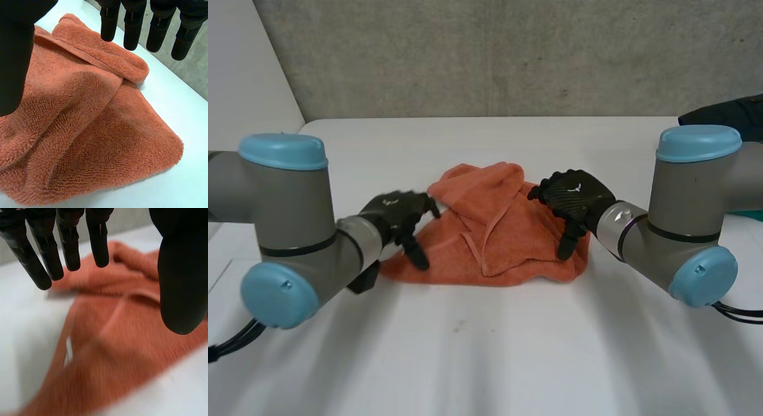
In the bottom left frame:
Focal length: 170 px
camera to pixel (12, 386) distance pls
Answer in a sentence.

The distance between the lens and pixel (12, 386) is 24.2 cm.

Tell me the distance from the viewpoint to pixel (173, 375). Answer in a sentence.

From the lens, pixel (173, 375) is about 23.3 cm away.

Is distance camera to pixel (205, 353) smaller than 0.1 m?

No

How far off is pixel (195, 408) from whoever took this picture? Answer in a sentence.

The estimated depth of pixel (195, 408) from the camera is 20.2 cm.

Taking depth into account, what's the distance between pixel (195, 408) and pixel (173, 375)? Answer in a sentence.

distance from pixel (195, 408) to pixel (173, 375) is roughly 4.4 cm

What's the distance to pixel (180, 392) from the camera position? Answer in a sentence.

The depth of pixel (180, 392) is 21.7 cm.

